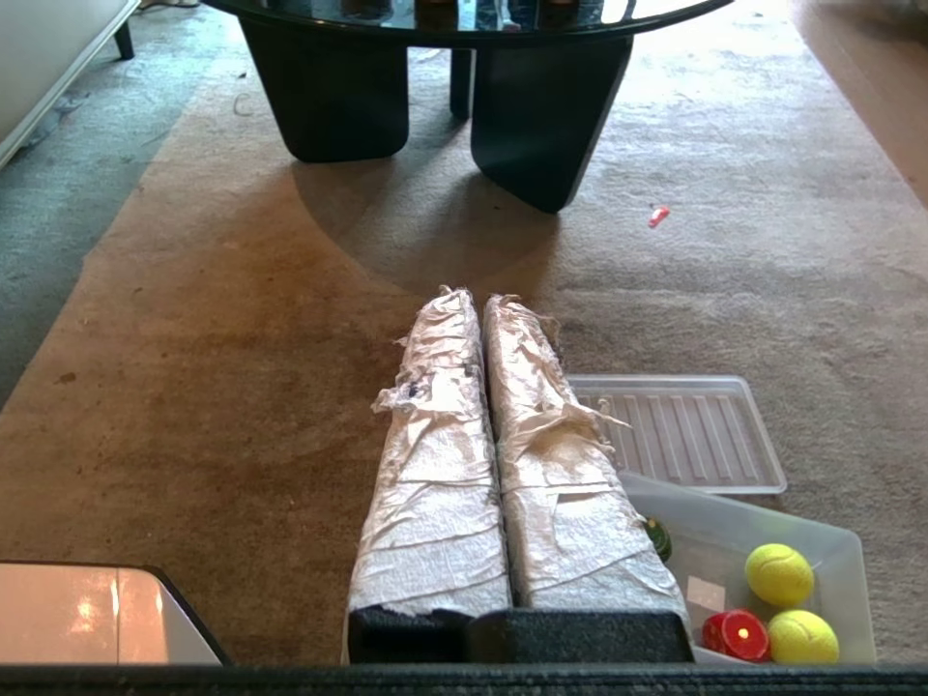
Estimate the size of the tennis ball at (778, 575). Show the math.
True span ≈ 6.4 cm
Edge pixels: (758, 595), (800, 554)
Apparent span = sqrt((800 - 758)^2 + (595 - 554)^2) = 59 px
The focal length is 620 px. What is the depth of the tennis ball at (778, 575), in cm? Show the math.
Distance = focal length * true span / apparent span = 620 * 6.4 / 59 = 67.3 cm
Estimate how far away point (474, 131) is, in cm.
117.7
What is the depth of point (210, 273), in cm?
104.1
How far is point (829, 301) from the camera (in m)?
1.01
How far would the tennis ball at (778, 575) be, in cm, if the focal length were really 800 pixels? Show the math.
Distance = focal length * true span / apparent span = 800 * 6.4 / 59 = 86.8 cm
